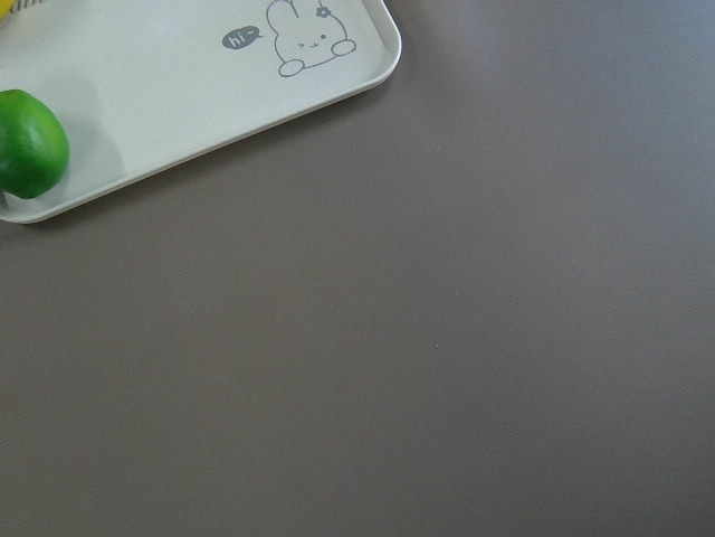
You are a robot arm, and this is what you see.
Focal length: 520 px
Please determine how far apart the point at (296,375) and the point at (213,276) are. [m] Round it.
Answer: ~0.08 meters
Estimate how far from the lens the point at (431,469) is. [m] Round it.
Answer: ~0.32 meters
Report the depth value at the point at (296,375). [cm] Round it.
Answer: ~33 centimeters
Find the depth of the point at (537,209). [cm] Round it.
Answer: ~35 centimeters
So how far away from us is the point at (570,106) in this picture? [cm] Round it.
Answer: ~37 centimeters
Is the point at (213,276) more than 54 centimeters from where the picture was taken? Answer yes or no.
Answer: no
